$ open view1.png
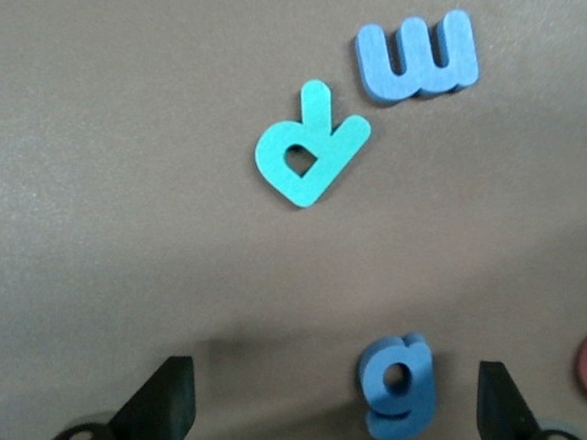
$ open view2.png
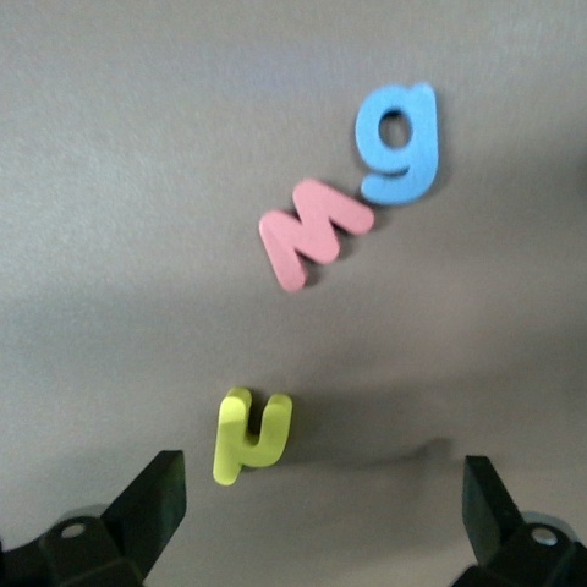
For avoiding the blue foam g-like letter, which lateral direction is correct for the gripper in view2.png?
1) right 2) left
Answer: 2
